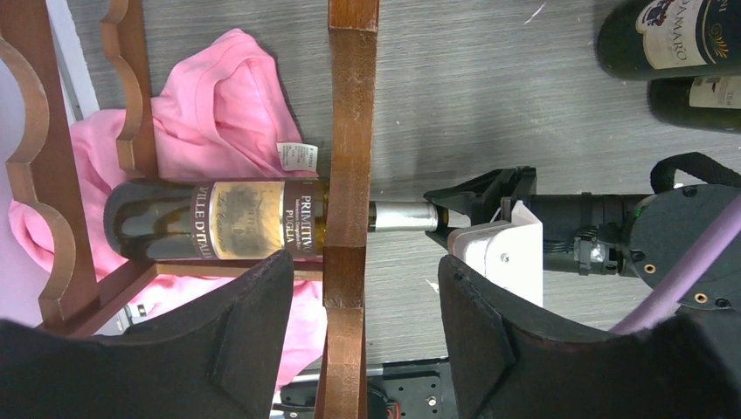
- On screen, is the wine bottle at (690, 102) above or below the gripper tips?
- Above
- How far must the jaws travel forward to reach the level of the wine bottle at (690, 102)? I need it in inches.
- 7.8in
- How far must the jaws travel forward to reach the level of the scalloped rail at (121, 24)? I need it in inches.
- 9.6in
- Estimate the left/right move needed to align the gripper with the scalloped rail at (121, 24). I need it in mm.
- Left: 208mm
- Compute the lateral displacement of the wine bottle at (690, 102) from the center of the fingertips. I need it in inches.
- Right: 11.0in
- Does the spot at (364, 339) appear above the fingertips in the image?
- No
